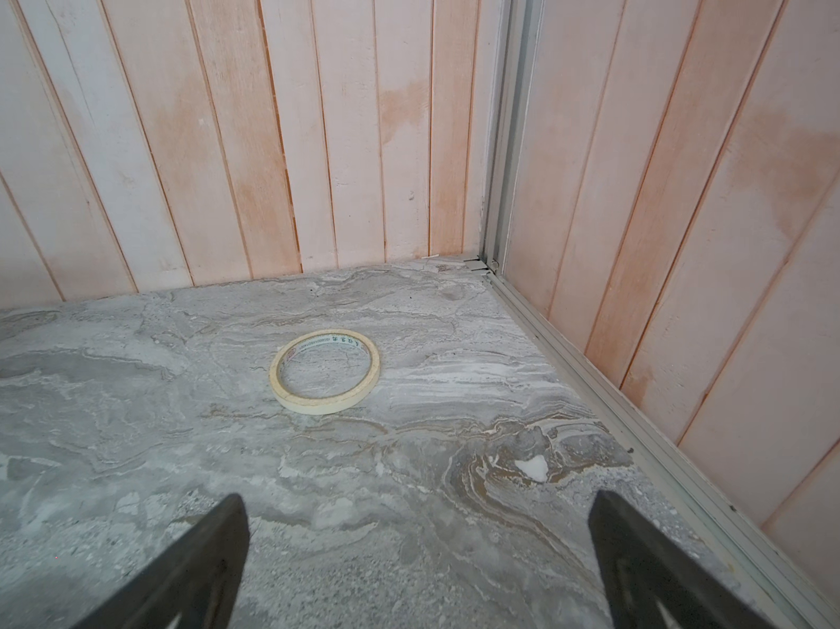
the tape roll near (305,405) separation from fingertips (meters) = 0.20
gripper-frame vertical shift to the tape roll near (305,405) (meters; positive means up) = -0.10
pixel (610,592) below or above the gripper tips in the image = below
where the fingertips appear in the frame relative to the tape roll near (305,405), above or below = below
